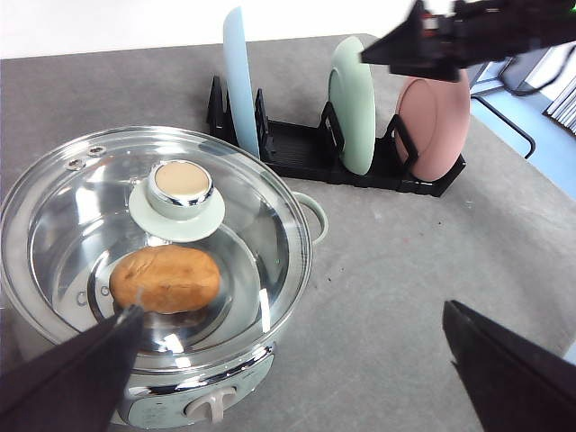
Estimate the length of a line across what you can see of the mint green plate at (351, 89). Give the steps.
Real span ~ 19.4 cm
Edges: (346, 39), (357, 173)
Span in pixels = sqrt((357 - 346)**2 + (173 - 39)**2) = 134 px
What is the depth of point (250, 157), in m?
0.43
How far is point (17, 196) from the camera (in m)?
0.31
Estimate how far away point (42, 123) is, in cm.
55.3
